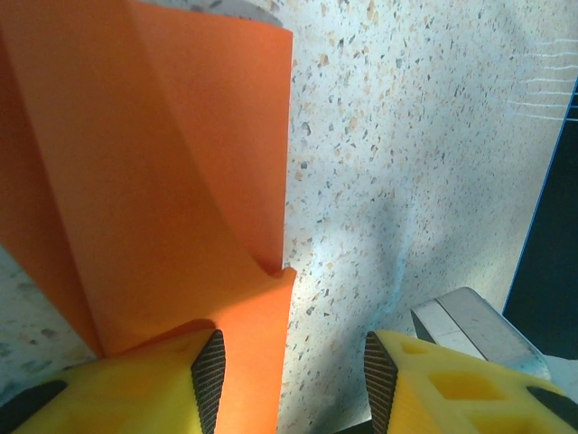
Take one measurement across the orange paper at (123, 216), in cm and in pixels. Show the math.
Real size ≈ 6.2 cm
Edges: (10, 216), (282, 216)
Apparent size = 282 - 10 = 272 px
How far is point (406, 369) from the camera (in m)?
0.068
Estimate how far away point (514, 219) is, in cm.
38.7
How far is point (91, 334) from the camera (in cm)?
7.0
